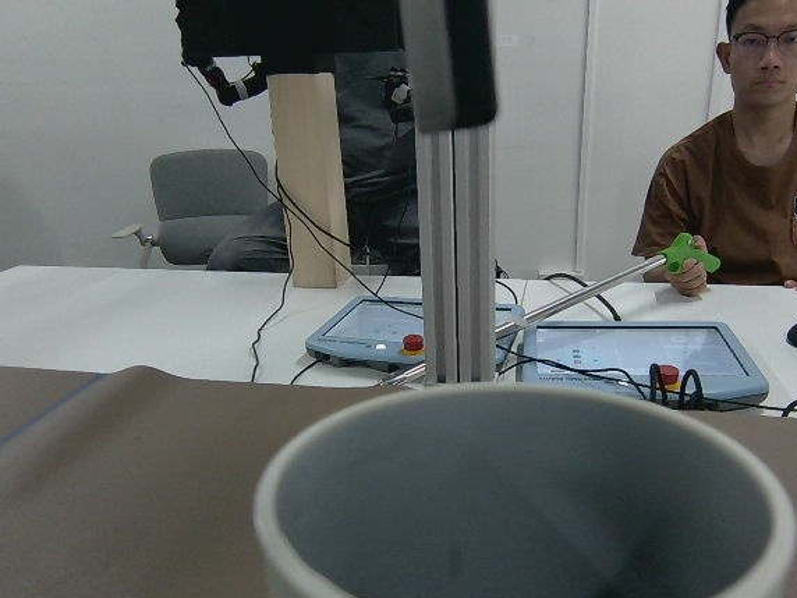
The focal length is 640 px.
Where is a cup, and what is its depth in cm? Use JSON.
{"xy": [475, 526], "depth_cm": 14.7}
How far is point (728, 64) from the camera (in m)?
1.331
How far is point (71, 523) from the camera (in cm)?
46.5
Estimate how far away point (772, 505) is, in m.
0.115
